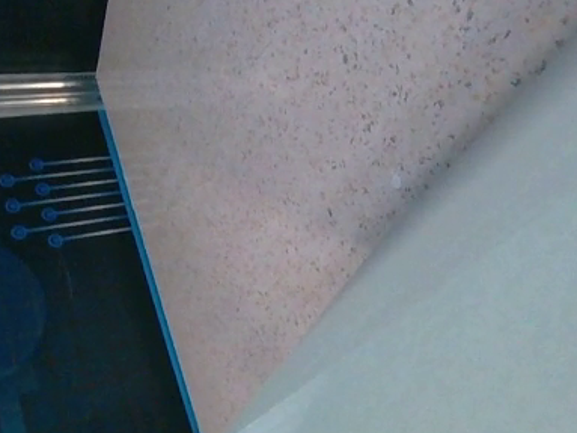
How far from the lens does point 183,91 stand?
52.2 centimetres

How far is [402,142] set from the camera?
0.278 m

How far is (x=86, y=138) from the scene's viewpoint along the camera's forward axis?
0.827 meters

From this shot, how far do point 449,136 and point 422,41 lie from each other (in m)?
0.043

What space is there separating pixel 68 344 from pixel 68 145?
0.276 m

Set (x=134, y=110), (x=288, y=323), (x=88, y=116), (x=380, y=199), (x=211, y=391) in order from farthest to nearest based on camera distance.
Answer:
(x=88, y=116)
(x=134, y=110)
(x=211, y=391)
(x=288, y=323)
(x=380, y=199)

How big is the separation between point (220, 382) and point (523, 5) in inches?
17.26

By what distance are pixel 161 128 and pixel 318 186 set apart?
11.30 inches

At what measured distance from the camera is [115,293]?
74.3 cm

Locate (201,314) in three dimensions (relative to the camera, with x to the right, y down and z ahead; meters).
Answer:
(-0.085, 0.096, 0.571)

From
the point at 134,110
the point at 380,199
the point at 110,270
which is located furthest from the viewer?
the point at 110,270

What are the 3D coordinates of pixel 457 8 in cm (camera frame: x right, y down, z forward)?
(6.7, -8.3, 23.8)

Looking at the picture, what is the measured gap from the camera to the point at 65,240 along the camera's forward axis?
0.749m

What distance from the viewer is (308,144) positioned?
35.2 cm

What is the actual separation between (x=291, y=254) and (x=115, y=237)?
45.0cm

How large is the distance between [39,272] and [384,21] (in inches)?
22.94

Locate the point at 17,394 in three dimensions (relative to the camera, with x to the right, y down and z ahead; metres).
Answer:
(-0.301, 0.198, 0.647)

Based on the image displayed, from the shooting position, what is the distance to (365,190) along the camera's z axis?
0.309m

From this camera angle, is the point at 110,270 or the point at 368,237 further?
the point at 110,270

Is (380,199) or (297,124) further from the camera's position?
(297,124)

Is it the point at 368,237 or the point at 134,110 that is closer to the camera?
the point at 368,237

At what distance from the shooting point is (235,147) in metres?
0.442

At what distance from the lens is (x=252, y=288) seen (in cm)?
45.5
